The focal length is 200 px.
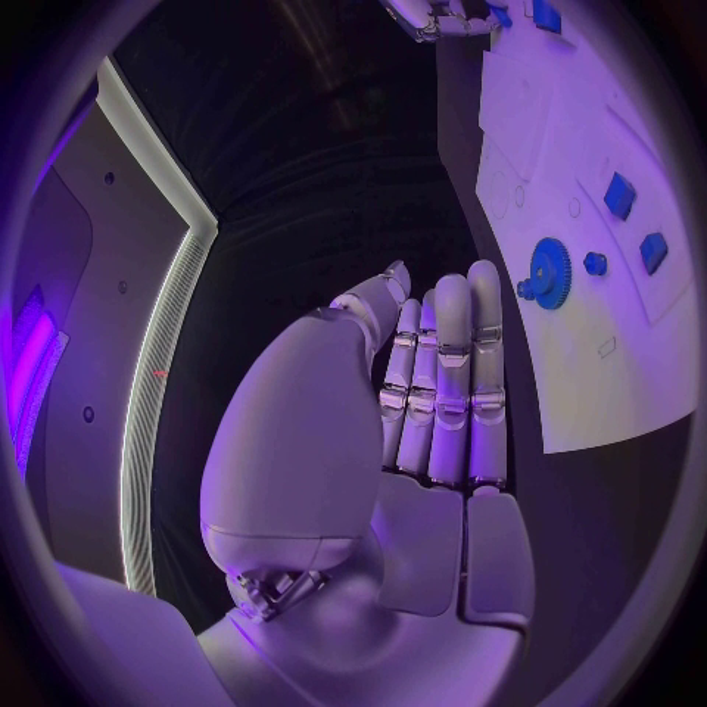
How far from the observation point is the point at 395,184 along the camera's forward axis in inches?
37.80

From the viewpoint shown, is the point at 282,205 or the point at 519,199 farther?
the point at 282,205

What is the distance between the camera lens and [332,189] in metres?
1.10

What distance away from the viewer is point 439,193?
33.87 inches

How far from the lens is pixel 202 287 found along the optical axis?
1.20 metres

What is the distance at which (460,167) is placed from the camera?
37.3cm

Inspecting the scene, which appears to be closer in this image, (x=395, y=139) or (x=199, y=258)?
(x=395, y=139)

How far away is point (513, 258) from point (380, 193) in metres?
0.95

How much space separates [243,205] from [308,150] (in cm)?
72.5

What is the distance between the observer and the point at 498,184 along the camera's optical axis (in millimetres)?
222

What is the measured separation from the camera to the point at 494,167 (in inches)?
8.67

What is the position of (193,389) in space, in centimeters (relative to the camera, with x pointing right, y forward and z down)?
(-90.9, 89.5, 15.9)

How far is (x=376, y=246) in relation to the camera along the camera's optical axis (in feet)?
2.80

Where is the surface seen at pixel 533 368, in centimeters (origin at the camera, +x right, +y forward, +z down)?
(23.6, 20.4, 1.6)

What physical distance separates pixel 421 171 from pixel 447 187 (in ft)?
0.64

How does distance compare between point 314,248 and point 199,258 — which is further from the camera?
point 199,258

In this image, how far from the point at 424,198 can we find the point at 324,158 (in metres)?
0.80
